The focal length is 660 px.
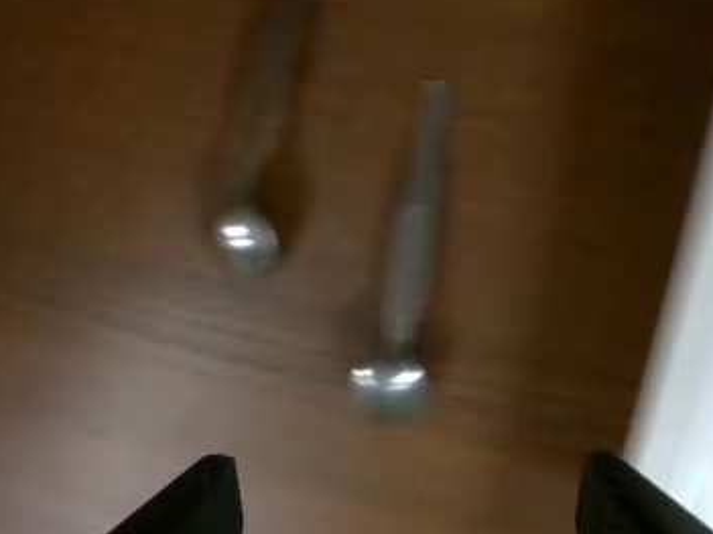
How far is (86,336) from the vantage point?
28.2cm

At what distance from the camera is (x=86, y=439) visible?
30.6cm

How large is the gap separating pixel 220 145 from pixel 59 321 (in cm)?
11.2

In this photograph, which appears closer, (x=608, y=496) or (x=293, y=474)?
(x=608, y=496)

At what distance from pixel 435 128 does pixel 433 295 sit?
0.191 feet

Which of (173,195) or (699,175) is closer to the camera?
(699,175)

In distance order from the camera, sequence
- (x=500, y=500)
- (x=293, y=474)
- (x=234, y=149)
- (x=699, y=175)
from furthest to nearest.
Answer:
(x=293, y=474), (x=500, y=500), (x=234, y=149), (x=699, y=175)

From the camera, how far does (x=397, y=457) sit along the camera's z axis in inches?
10.29

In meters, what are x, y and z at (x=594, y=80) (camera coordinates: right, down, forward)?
(0.070, -0.055, 0.189)

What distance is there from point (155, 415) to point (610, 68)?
224 millimetres

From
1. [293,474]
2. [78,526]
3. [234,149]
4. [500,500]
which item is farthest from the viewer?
[78,526]

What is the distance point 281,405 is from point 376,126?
0.119 metres

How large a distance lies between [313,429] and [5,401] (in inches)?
5.80

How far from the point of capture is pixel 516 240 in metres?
0.214

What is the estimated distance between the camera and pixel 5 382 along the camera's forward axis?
12.06 inches

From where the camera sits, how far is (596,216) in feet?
0.667

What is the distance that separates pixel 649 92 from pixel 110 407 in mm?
246

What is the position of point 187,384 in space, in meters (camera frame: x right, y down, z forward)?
(-0.068, 0.048, 0.277)

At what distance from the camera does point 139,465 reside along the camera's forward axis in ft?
0.994

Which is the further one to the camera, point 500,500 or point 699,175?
point 500,500

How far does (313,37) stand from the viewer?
208 millimetres

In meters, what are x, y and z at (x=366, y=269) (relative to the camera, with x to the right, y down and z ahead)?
(0.004, 0.001, 0.233)

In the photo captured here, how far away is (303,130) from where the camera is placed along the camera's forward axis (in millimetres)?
221
